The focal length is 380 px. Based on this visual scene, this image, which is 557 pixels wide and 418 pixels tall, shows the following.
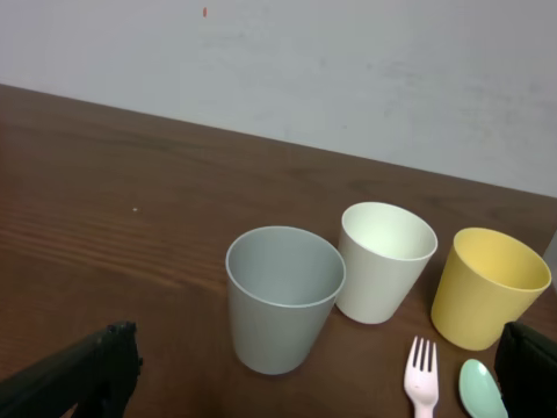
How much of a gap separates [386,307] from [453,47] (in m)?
0.389

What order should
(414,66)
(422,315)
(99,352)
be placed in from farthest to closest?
(414,66)
(422,315)
(99,352)

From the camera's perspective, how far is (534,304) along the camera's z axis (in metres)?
0.362

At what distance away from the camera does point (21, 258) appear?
0.331 m

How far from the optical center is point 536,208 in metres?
0.548

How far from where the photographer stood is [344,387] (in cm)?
26.5

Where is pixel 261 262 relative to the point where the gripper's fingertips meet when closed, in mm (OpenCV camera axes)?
(-20, 6, 187)

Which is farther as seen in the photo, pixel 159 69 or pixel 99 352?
pixel 159 69

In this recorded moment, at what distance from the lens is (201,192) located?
0.455 m

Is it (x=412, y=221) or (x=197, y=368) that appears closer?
(x=197, y=368)

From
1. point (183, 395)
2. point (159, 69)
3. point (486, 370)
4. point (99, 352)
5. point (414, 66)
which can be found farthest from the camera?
point (159, 69)

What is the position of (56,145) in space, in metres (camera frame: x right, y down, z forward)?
(-0.278, -0.080, 0.499)

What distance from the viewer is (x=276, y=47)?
1.768ft

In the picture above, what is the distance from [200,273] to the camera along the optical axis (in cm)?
34.3

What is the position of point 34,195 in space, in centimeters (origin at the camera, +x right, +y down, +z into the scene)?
(-24.8, -1.4, 40.6)

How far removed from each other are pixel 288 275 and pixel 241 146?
0.325m

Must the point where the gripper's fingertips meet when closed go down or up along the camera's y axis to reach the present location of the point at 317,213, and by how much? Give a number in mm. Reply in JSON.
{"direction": "up", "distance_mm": 29}

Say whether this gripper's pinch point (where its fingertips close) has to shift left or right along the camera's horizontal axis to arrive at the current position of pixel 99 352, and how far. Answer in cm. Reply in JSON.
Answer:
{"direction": "left", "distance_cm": 4.6}

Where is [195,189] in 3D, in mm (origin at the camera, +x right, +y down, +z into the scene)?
(-97, -23, 457)

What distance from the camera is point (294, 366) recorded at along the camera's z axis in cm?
26.8

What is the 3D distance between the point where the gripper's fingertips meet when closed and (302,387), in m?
0.190

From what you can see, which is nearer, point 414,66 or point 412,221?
point 412,221

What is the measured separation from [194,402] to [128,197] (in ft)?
0.821

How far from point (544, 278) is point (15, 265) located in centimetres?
42.3

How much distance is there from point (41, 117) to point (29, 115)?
1.7 centimetres

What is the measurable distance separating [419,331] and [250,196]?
0.245m

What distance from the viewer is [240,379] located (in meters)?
0.262
